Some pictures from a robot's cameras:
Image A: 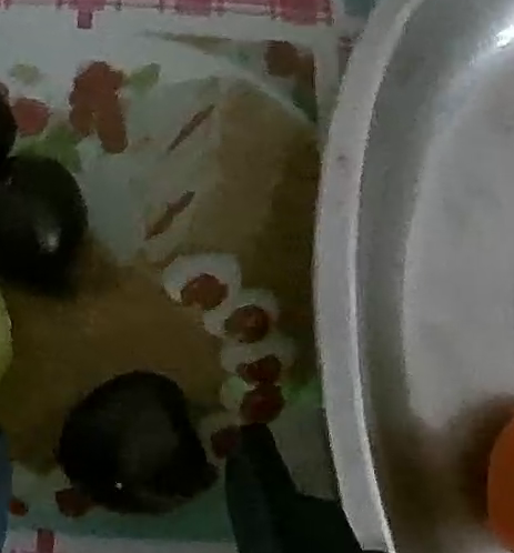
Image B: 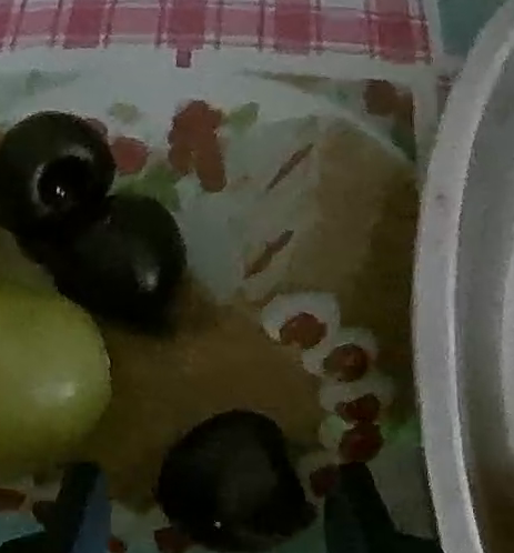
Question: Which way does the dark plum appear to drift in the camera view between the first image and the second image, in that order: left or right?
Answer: Right.

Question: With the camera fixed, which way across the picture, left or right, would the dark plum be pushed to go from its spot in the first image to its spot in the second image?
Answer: Right.

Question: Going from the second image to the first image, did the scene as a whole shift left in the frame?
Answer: Yes.

